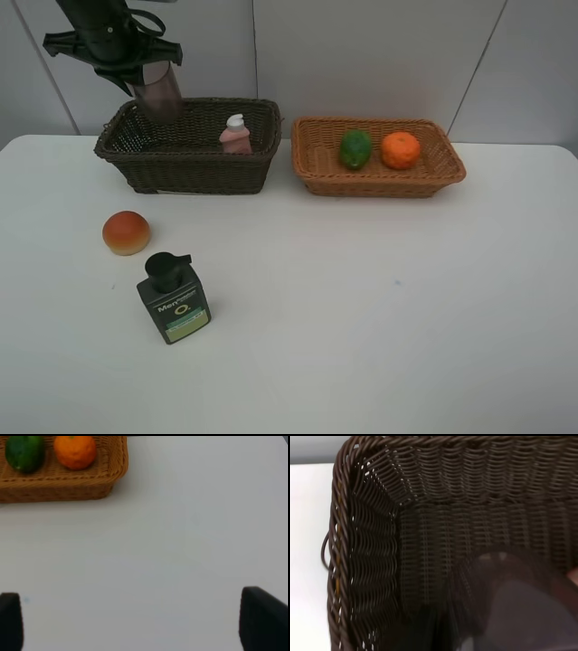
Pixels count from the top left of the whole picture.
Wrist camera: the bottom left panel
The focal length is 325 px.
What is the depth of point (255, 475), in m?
0.582
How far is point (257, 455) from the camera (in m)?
0.623
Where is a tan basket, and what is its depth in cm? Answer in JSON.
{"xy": [39, 489], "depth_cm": 50.7}
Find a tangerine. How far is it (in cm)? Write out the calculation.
Location: (75, 448)
Edges: (54, 449), (96, 449)
Span in the image = 96 - 54 = 42 px
Physical span ≈ 7.3 cm
Depth = focal length · physical span / span in the image = 325 · 7.3 / 42 = 56.5 cm
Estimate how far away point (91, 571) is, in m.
0.453
